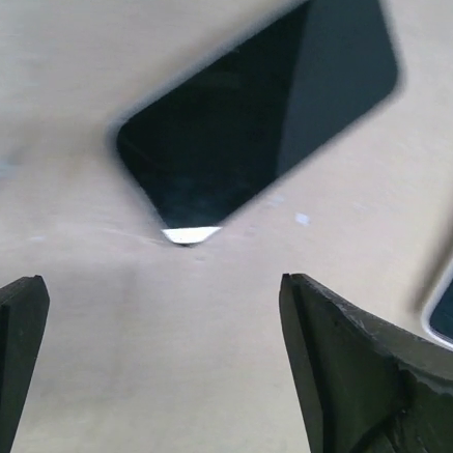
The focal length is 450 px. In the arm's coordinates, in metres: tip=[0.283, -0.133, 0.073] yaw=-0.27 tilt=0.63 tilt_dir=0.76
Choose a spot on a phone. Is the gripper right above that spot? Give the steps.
Phone: at (228, 131)
Spot straight below the gripper: (123, 225)
Error right in the image ≈ 0.047 m
Error up in the image ≈ 0.042 m
Image right, in the arm's axes = (cos(yaw), sin(yaw)) = (cos(-0.27), sin(-0.27)) = (0.964, -0.267)
Image up, in the arm's axes = (-sin(yaw), cos(yaw)) = (0.267, 0.964)
Move = error right * image right + error up * image up = 0.047 * (0.964, -0.267) + 0.042 * (0.267, 0.964) = (0.057, 0.028) m
Goal = tip + move = (0.283, -0.133) + (0.057, 0.028) = (0.340, -0.105) m
Length of the move = sqrt(0.057^2 + 0.028^2) = 0.064 m
Lined up (within 0.02 m)? 0.064 >= 0.02, so no
